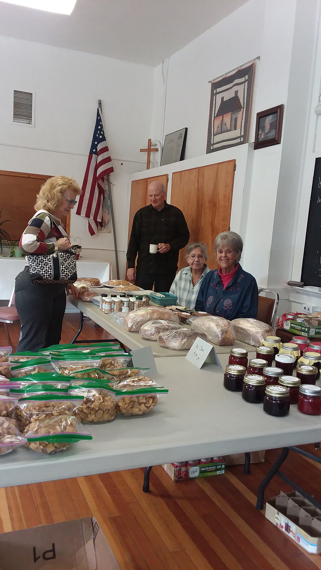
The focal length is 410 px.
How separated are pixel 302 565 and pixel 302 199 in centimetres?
281

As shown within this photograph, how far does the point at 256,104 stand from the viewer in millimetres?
3898

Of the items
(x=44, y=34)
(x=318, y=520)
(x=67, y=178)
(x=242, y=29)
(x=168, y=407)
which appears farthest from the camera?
(x=44, y=34)

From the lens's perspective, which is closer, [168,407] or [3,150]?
[168,407]

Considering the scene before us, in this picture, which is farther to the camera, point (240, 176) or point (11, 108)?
point (11, 108)

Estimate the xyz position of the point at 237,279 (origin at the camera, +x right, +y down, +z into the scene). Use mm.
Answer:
(483, -33, 2584)

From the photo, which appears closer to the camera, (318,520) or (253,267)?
(318,520)

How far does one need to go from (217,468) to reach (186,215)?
10.2 ft

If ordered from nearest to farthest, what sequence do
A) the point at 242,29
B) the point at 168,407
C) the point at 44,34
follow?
1. the point at 168,407
2. the point at 242,29
3. the point at 44,34

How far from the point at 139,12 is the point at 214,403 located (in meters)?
4.78

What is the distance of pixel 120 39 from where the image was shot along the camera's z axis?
531cm

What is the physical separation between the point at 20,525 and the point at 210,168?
3.51 meters

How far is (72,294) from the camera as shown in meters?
2.93

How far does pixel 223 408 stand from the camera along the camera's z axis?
1.13 m

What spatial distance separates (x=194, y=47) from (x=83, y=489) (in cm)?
506

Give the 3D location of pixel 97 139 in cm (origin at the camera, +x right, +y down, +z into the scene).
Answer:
(-90, -209, 591)

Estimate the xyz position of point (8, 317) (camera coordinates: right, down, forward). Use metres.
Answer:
(-1.31, 0.28, 3.54)

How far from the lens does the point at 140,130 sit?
6328 mm

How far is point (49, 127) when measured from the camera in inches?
229

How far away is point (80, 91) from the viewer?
5887mm

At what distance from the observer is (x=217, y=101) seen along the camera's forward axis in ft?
15.0

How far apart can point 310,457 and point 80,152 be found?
5.36 m

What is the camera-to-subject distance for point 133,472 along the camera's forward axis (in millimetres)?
2174
